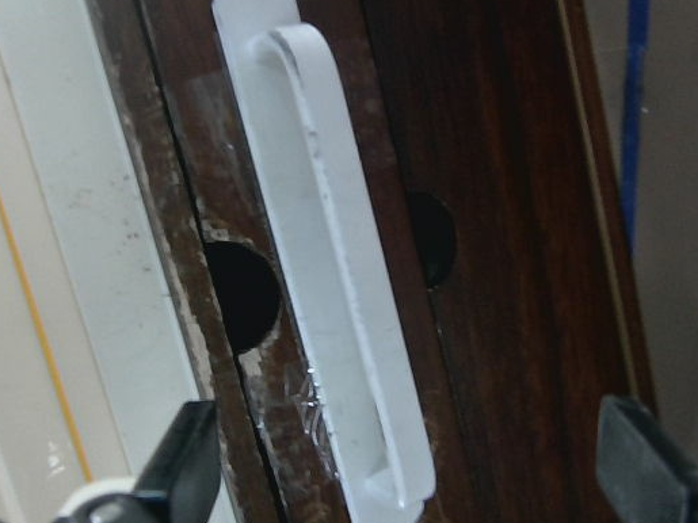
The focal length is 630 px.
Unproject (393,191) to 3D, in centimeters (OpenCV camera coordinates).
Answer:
(1.4, -2.1, 19.4)

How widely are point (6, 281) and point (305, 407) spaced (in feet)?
0.29

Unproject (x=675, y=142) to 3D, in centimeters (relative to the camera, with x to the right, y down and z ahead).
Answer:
(13.8, -5.0, 26.4)

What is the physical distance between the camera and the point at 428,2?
196 mm

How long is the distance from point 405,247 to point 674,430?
0.21 meters

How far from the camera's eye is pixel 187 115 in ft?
0.58

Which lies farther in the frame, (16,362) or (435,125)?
(435,125)

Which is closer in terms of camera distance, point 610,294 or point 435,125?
point 435,125

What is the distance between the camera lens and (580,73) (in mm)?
214

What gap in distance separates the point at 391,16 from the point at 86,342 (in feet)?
0.42

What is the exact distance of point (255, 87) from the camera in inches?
6.94

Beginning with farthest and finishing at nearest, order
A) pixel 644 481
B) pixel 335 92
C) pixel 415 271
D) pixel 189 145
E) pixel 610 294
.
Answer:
pixel 610 294 → pixel 415 271 → pixel 189 145 → pixel 335 92 → pixel 644 481

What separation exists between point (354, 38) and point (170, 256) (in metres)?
0.08

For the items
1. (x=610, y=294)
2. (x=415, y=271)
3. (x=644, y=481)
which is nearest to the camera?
(x=644, y=481)

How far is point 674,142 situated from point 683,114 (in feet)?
0.04

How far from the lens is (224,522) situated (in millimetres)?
180

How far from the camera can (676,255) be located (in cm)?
28.4

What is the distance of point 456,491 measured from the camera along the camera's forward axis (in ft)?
0.68

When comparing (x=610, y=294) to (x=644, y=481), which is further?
(x=610, y=294)

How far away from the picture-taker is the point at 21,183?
16.8cm

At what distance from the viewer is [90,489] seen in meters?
0.18

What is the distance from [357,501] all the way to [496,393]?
0.06m

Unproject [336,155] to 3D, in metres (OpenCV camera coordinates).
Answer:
(-0.003, -0.026, 0.156)
